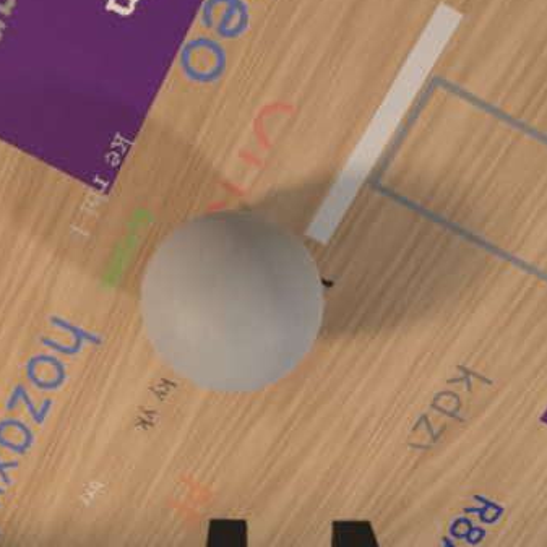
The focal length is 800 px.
Is the ball less than 170 millimetres from where the fingers end? Answer yes or no.
yes
How much more forward travel do the fingers need to be level with the surface at (544, 417)? Answer in mm.
188 millimetres
Camera view: the surface at (544, 417) left or right of the gripper?
right
